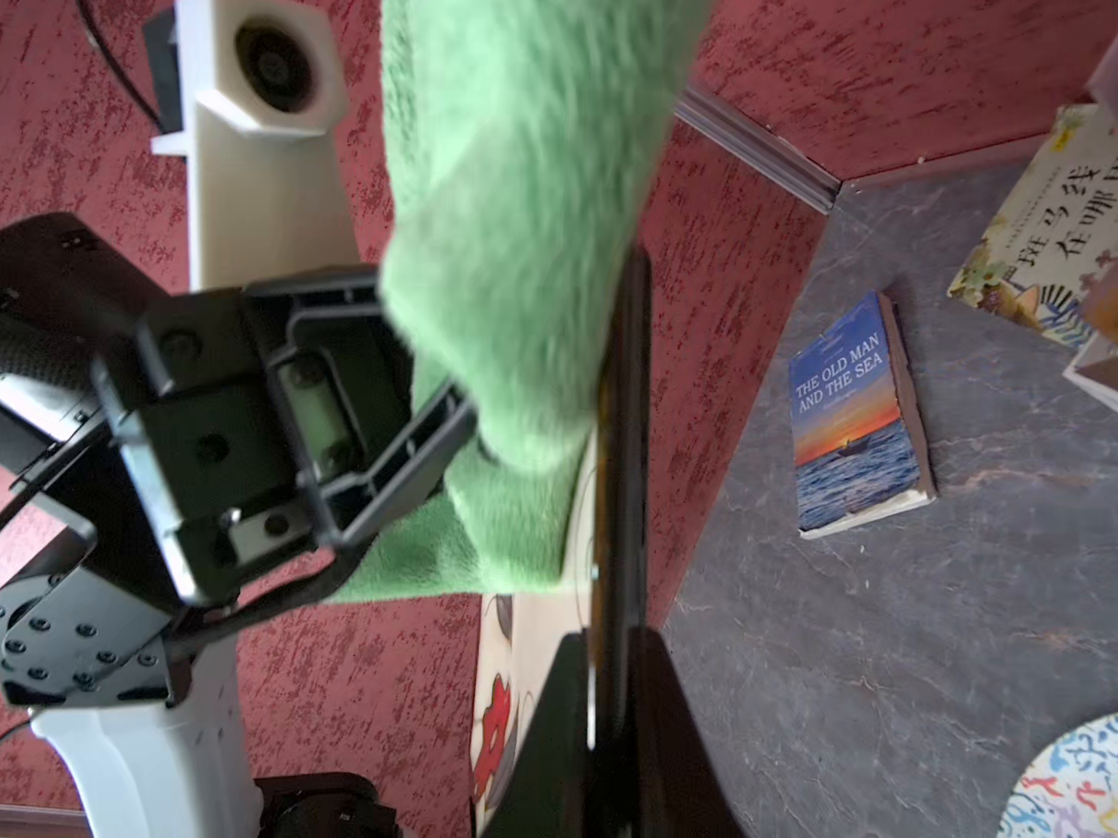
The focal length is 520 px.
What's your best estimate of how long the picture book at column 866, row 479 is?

20.9 centimetres.

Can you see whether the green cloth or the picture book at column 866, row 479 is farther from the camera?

The picture book.

